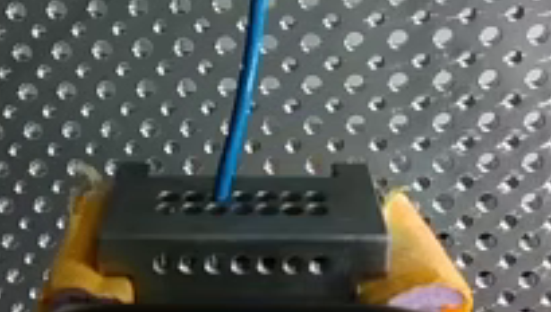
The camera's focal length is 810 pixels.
> Estimate the camera's range to the spot at pixel (364,30). Tell me briefly.
37 cm from the camera.
> Depth estimate for the spot at pixel (221,25), please. Tell me briefly.
Roughly 37 cm.
> How far from the camera would you say the spot at pixel (216,71) is? Tell me briefly.
Roughly 38 cm from the viewpoint.
> Guess how far the spot at pixel (286,106) is from the lens. Tell me briefly.
Approximately 39 cm.
> Looking at this photo, what's the depth of the spot at pixel (412,100)? Tell me briefly.
About 38 cm from the camera.
> How far is the spot at pixel (157,111) from me, looking through this camera? Tell me briefly.
Looks like 39 cm.
> Any idea how far the spot at pixel (364,30) is from the spot at pixel (533,283)? Tell me briefly.
Around 15 cm.
> Camera-to-spot at pixel (533,283) range? Tell me briefly.
41 cm from the camera.
